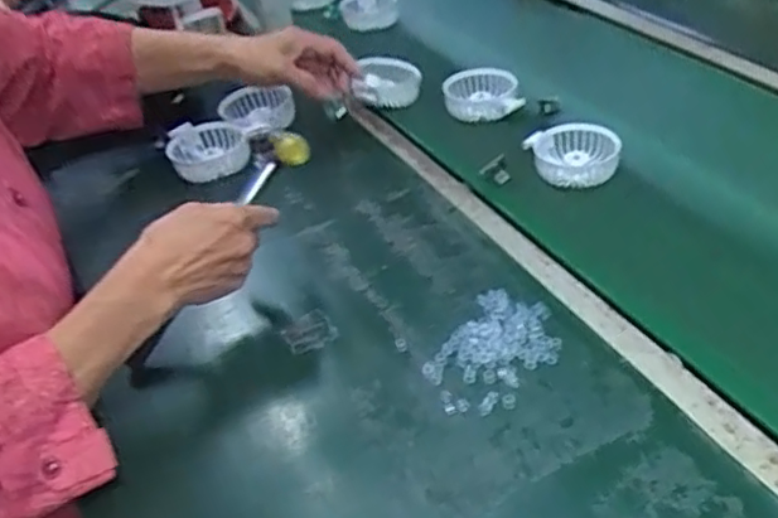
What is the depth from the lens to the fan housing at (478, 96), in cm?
89.7
